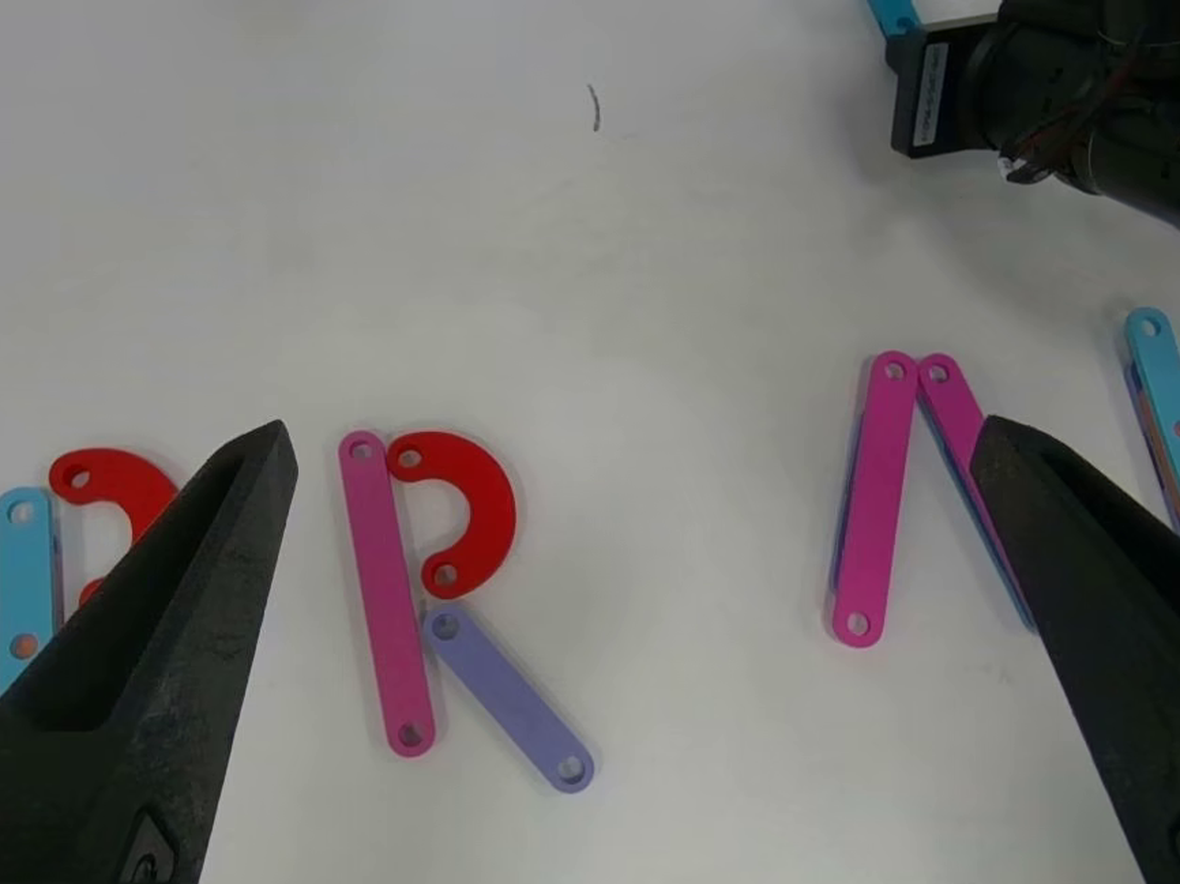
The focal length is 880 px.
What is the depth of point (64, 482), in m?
0.343
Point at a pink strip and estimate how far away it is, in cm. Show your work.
Position in the image: (393, 628)
Endpoints: (358, 432), (414, 754)
Apparent span = √((414 − 358)² + (754 − 432)²) = 327 px
True span ≈ 13.0 cm
Depth = focal length × true span / apparent span = 880 × 13.0 / 327 = 35.0 cm
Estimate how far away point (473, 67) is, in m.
0.438
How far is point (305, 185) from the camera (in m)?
0.404
